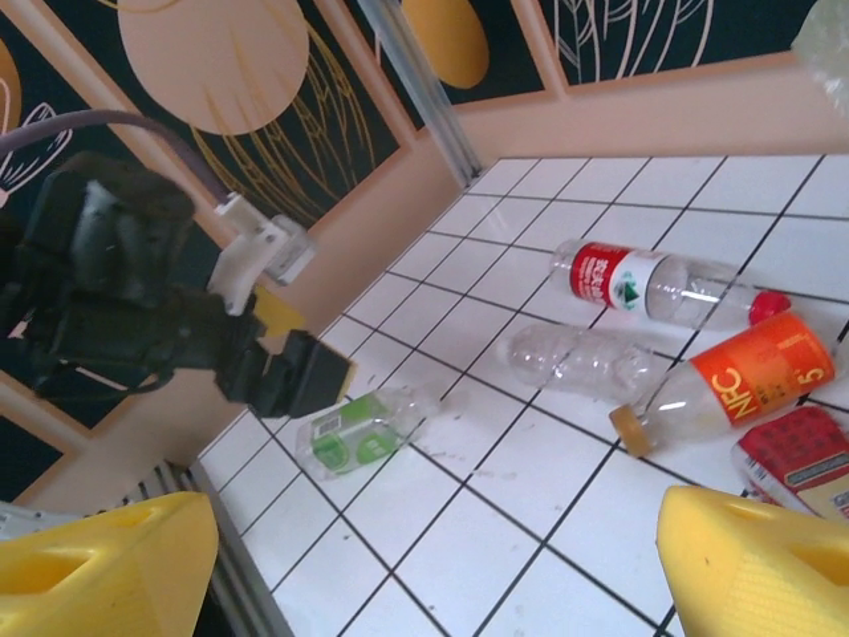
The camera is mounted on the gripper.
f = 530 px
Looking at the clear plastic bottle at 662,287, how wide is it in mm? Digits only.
61
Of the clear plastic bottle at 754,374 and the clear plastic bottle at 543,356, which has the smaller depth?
clear plastic bottle at 754,374
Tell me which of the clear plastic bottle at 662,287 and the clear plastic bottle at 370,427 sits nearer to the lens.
clear plastic bottle at 662,287
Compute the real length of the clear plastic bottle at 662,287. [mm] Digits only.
222
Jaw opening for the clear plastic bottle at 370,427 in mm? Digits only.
66
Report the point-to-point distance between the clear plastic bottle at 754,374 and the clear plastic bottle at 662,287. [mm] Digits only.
127
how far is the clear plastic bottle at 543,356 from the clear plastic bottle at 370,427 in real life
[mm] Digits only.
190
